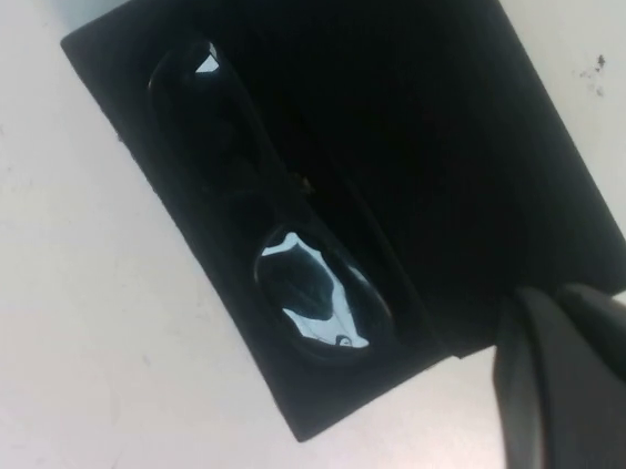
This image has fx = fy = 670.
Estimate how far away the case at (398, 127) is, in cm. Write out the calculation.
Physical size ≈ 13.7 cm
Edge pixels: (186, 240), (528, 58)
Apparent size = √((528 − 186)² + (240 − 58)²) = 387 px
Distance = focal length × physical size ÷ apparent size = 670 × 13.7 ÷ 387 = 23.7 cm
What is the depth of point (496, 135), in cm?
23.3
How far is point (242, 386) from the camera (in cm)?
28.1
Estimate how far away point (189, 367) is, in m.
0.279
